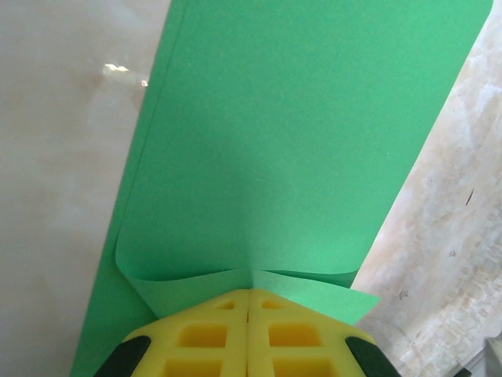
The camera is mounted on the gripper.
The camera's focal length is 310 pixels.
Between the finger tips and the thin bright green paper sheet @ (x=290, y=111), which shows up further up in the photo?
the thin bright green paper sheet @ (x=290, y=111)

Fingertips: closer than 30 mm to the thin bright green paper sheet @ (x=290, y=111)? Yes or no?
no

